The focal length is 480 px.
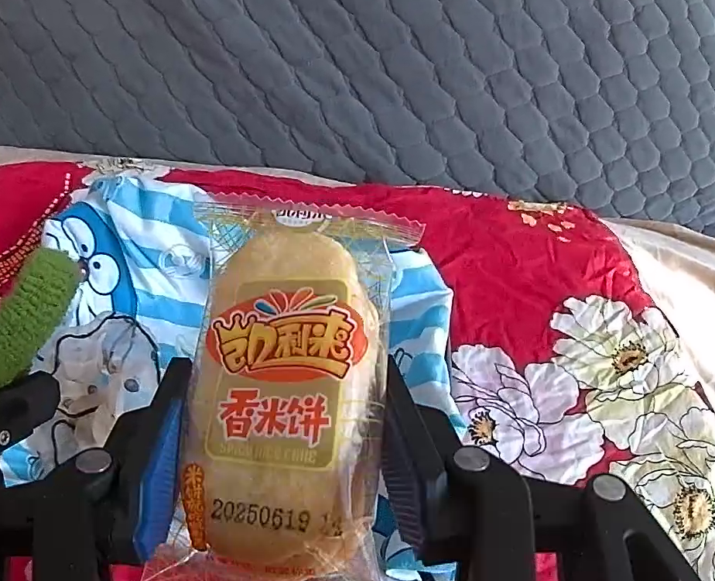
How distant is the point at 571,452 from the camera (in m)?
0.29

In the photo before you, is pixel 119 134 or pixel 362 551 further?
pixel 119 134

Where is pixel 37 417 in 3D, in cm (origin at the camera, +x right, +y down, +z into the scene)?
(-10.3, 4.5, 12.7)

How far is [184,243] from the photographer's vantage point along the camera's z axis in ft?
1.11

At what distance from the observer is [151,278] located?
0.35 metres

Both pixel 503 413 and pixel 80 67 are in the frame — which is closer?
pixel 503 413

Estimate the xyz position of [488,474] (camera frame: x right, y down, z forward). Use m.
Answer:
(0.024, 0.032, 0.077)

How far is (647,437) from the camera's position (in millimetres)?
299

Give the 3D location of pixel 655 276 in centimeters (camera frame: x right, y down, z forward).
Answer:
(35.0, -0.8, 47.7)

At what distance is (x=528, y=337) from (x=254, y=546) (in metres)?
0.33

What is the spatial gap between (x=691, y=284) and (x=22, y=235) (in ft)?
2.46

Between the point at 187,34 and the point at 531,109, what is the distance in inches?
16.97

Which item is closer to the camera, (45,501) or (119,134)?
(45,501)

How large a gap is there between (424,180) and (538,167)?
0.519 feet

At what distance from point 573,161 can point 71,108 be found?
674mm

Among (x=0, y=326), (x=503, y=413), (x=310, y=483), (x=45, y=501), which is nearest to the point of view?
(x=45, y=501)

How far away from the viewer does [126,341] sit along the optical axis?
0.26m

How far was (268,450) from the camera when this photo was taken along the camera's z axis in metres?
0.09

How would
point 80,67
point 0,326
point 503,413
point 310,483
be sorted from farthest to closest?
point 80,67
point 503,413
point 0,326
point 310,483

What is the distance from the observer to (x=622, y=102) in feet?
1.76

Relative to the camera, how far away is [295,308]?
0.10m

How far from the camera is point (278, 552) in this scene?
8.1 cm

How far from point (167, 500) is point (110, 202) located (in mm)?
297
